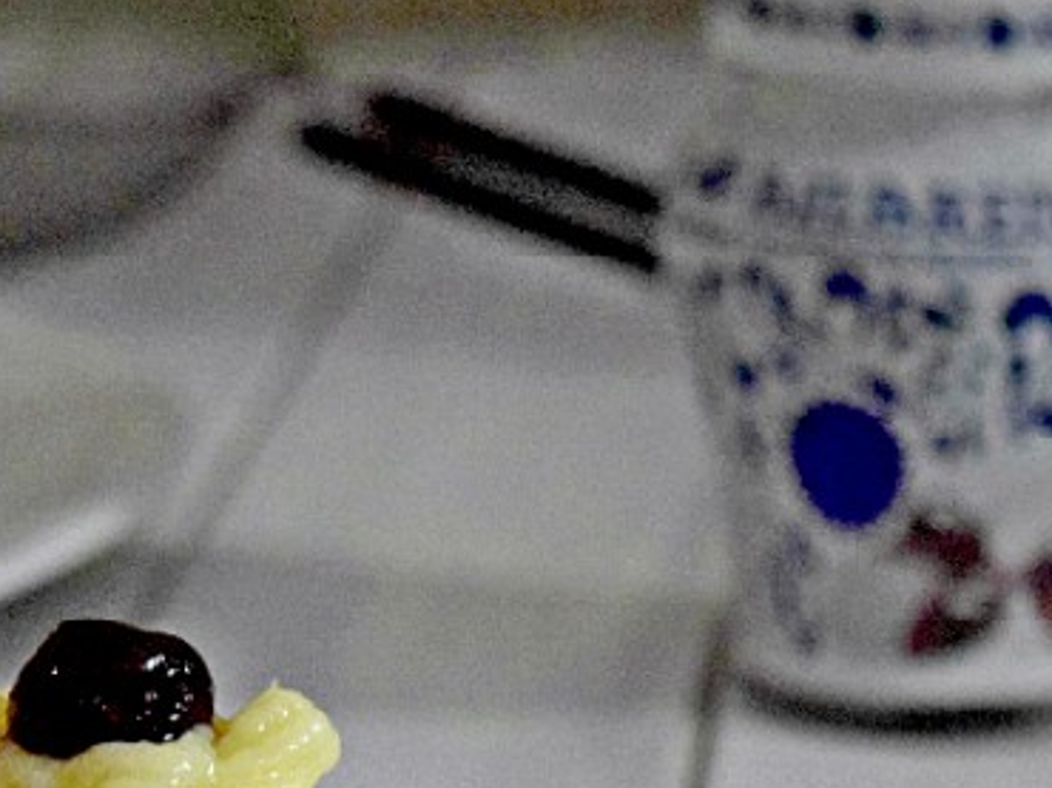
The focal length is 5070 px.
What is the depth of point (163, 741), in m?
0.448
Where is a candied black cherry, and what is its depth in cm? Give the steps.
Location: (106, 689)
Endpoints: (7, 704), (208, 675)
Size in pixels = √((208 − 7)² + (704 − 675)²) = 203 px
Physical size ≈ 1.8 cm
Distance = focal length × physical size ÷ size in pixels = 5070 × 1.8 ÷ 203 = 45.0 cm
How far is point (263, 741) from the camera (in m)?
0.454
